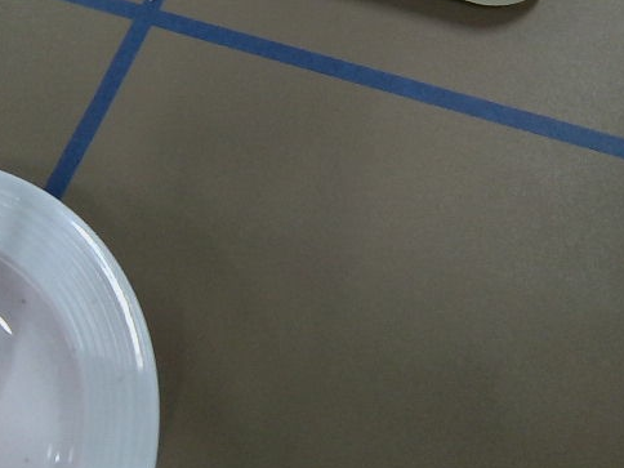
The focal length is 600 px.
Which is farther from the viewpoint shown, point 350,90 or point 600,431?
point 350,90

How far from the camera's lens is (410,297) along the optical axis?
255 mm

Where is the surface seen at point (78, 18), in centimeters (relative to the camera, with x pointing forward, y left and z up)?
(30.9, 12.0, 11.0)

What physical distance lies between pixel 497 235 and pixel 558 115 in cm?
6.8

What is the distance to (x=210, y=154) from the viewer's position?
0.28m

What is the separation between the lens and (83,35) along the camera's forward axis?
0.31 m

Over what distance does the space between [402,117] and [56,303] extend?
0.561 ft

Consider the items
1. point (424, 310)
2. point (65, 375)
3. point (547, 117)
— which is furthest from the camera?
point (547, 117)

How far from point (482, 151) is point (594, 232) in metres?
0.06

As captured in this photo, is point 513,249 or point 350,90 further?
point 350,90

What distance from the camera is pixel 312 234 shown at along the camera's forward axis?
265 mm

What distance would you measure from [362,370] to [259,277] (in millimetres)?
60

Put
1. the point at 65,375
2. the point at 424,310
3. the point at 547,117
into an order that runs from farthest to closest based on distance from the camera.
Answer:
1. the point at 547,117
2. the point at 424,310
3. the point at 65,375

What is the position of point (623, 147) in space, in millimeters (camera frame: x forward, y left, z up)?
(271, -143, 40)

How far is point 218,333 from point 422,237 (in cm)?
9.8

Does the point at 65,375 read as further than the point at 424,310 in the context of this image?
No

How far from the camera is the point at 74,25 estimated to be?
1.011 ft

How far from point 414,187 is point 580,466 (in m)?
0.13

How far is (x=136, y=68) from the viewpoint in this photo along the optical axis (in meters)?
0.30

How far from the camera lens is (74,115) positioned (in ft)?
0.95

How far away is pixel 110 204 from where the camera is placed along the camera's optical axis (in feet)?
0.90

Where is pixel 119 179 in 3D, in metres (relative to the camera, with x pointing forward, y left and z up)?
(0.279, 0.089, 0.025)

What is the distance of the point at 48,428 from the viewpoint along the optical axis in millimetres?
236
